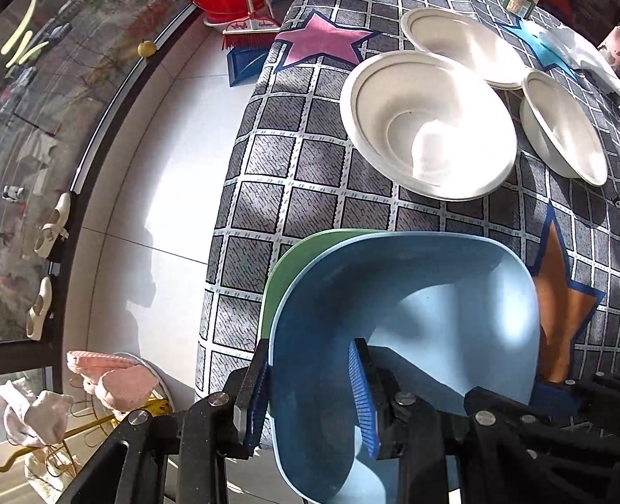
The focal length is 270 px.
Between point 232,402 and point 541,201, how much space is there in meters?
0.286

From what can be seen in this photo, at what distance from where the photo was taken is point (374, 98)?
0.601 ft

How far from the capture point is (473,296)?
0.125m

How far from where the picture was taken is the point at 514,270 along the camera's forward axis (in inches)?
4.41

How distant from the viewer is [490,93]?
154 mm

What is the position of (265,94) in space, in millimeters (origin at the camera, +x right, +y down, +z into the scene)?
(-42, -148, 224)

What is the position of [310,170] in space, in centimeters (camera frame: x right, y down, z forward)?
(0.0, -6.3, 20.6)

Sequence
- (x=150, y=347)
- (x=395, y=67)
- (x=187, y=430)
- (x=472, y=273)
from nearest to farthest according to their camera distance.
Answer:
(x=187, y=430), (x=472, y=273), (x=395, y=67), (x=150, y=347)

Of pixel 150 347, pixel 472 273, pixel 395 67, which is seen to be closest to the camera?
pixel 472 273

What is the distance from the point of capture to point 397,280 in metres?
0.131

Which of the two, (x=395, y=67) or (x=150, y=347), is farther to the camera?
(x=150, y=347)

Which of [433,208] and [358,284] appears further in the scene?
[433,208]

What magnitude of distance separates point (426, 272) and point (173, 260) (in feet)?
2.789

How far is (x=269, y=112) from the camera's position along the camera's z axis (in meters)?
0.217

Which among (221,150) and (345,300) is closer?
(345,300)

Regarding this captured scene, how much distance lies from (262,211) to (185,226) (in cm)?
73.0

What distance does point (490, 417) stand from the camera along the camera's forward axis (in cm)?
5.7

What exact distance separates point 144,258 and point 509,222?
977 mm

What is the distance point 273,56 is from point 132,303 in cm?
90.2

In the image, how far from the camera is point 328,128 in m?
0.211

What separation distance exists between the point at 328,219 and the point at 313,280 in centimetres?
8.8

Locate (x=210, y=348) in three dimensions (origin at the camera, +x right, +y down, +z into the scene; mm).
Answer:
(-75, 71, 185)

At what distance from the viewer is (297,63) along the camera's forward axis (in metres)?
0.225
